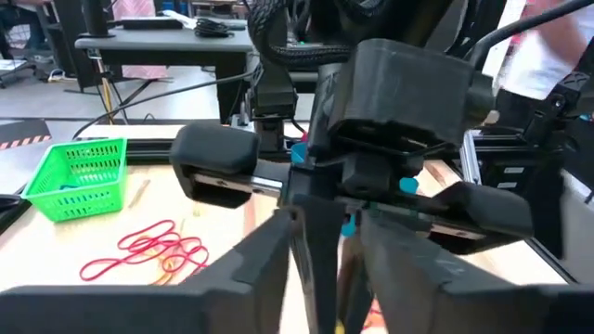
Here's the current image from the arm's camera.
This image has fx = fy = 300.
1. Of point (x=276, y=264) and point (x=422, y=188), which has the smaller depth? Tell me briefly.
Point (x=276, y=264) is closest.
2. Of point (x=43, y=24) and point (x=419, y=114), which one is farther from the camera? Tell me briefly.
Point (x=43, y=24) lies farther out.
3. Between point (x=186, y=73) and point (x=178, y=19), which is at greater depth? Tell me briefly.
The farther one is point (x=186, y=73).
